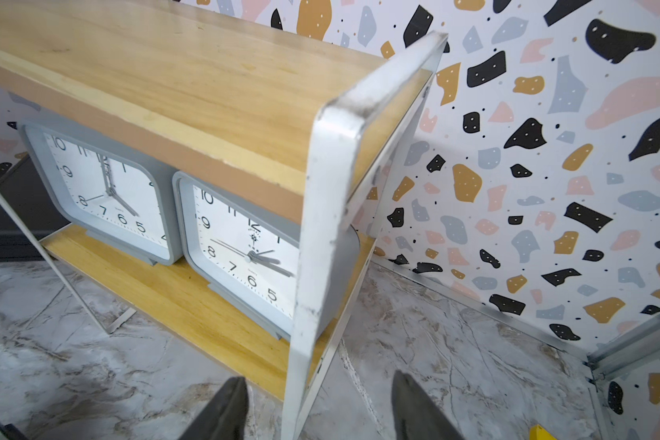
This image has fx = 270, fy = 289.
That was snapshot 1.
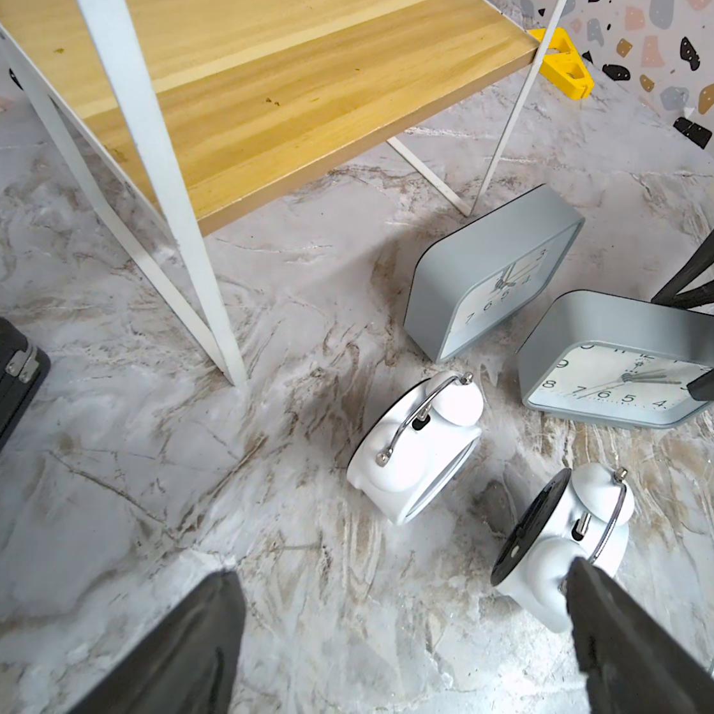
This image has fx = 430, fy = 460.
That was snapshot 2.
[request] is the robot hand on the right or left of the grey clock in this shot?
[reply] Left.
